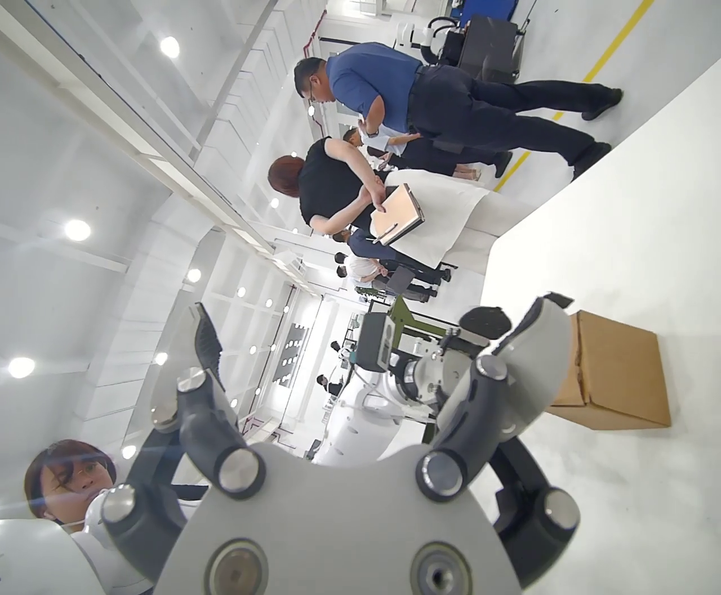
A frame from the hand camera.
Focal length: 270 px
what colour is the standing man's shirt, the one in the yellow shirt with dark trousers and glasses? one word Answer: Blue
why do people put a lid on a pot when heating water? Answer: A lid traps heat so the water boils faster.
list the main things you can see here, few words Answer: Gripper fingers, robot arm, box, people, ceiling lights
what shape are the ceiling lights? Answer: The ceiling lights look round.
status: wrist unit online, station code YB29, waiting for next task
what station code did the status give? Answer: YB29
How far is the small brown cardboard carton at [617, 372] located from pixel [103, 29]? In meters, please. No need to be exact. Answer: 5.3 m or so.
